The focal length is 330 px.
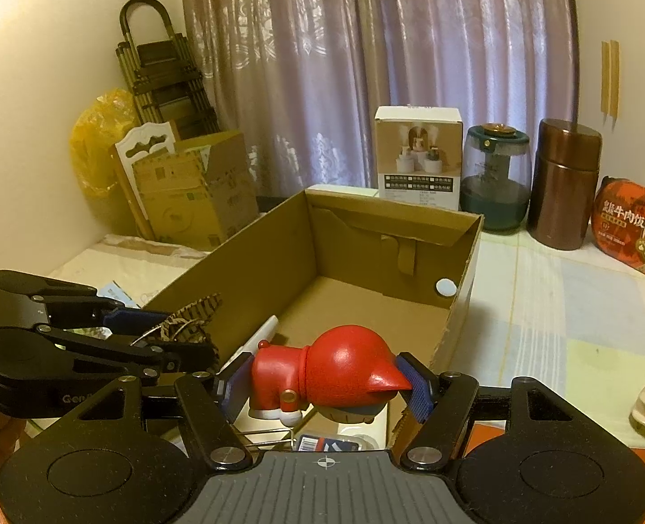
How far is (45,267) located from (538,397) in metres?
1.697

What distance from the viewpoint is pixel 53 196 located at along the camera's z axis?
1127 millimetres

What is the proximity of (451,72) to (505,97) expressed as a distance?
0.790 ft

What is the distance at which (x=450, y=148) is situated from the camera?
45.3 cm

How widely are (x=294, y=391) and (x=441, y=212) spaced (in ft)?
0.836

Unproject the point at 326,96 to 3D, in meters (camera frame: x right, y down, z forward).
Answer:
(0.018, -0.770, 1.426)

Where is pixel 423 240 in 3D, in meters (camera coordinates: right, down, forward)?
(0.105, -0.023, 0.339)

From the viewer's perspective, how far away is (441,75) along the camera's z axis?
1164mm

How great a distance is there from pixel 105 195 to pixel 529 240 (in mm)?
1538

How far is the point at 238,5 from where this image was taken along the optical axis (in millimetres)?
1281

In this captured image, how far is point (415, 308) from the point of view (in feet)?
1.264

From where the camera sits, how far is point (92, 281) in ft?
3.568

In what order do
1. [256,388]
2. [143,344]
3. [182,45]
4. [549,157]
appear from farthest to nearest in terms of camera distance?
[182,45]
[549,157]
[143,344]
[256,388]

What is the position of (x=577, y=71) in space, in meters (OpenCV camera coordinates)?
(0.949, -0.730, 0.824)

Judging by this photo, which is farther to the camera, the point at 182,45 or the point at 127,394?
the point at 182,45

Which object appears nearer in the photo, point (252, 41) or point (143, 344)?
point (143, 344)

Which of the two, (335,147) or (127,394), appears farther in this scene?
(335,147)

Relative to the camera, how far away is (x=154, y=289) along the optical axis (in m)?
0.981

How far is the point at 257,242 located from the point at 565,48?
134.9 cm

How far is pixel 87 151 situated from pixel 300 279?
1303 mm

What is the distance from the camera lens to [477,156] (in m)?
0.452

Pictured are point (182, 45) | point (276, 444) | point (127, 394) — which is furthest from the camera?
point (182, 45)

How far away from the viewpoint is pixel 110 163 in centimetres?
118.3
